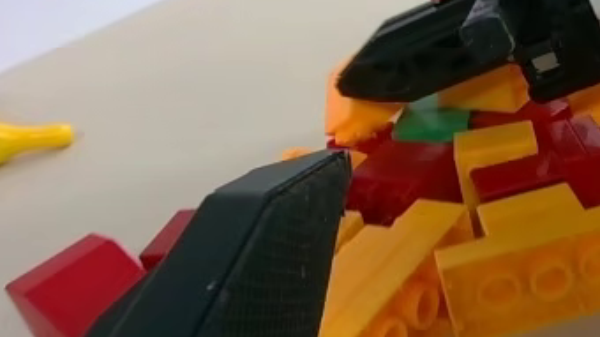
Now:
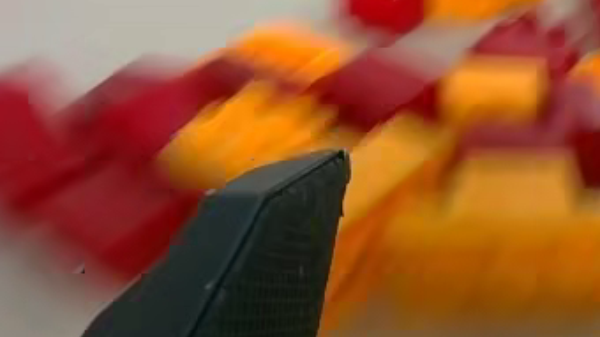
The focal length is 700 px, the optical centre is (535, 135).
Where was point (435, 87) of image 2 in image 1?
[442, 160]
